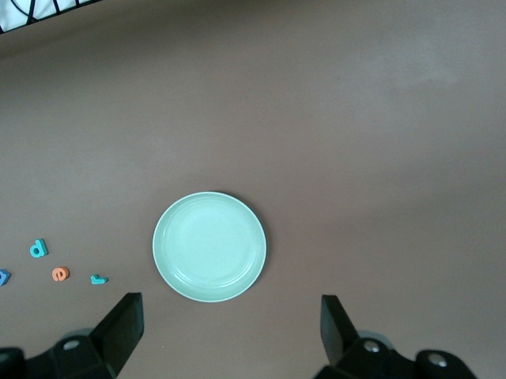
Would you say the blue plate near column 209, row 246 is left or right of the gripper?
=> Left!
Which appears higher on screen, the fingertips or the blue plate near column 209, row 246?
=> The blue plate near column 209, row 246 is higher in the photo.
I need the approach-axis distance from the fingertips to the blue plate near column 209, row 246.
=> Looks like 15.1 inches.
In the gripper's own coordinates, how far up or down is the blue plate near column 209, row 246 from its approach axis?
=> It's 3.4 inches down.
